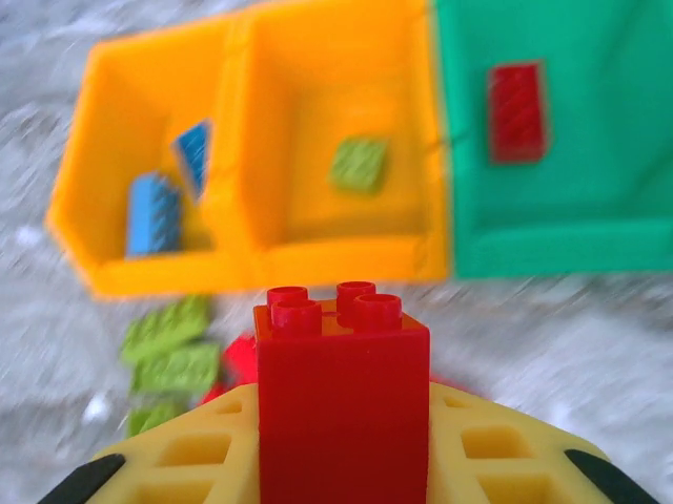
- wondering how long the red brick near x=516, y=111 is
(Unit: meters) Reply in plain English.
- Roughly 0.065 meters at its longest.
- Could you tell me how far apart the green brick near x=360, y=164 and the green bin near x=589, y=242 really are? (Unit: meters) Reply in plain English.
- My estimate is 0.142 meters.
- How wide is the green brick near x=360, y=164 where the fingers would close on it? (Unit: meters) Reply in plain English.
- That'd be about 0.035 meters.
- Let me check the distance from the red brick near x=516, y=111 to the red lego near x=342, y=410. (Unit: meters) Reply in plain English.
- About 0.247 meters.
